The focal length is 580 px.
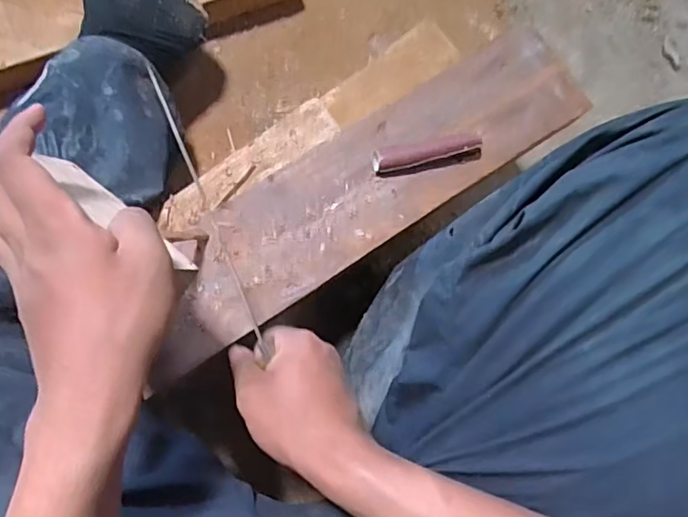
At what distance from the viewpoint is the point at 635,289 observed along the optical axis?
12.01 inches

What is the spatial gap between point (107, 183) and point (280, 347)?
0.843 feet

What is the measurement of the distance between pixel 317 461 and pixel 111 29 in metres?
0.500

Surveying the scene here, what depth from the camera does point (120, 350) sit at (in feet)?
0.887

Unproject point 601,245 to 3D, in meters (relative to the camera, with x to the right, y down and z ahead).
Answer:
(0.141, -0.007, 0.317)

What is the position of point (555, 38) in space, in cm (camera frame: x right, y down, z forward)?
(28.4, -29.4, 77.2)

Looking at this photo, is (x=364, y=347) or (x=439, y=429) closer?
(x=439, y=429)

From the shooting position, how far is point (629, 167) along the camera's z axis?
308 millimetres

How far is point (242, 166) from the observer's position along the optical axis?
585mm

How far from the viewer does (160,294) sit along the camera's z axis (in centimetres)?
28.9

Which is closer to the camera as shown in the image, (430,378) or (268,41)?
(430,378)

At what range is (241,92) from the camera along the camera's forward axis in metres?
0.724

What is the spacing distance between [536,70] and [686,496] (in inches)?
15.79

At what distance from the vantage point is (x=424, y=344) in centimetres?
39.8

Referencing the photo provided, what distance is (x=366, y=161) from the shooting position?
533 millimetres

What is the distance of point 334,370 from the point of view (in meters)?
0.390

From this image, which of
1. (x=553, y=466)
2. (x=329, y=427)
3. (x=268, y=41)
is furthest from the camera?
(x=268, y=41)

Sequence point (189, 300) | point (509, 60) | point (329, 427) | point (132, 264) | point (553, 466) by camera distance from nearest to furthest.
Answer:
1. point (132, 264)
2. point (553, 466)
3. point (329, 427)
4. point (189, 300)
5. point (509, 60)

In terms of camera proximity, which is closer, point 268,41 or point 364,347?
point 364,347

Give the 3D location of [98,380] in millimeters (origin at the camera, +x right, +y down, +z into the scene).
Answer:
(-112, 56, 263)

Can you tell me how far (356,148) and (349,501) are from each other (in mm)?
317

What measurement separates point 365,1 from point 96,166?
0.421m

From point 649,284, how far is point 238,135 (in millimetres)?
535
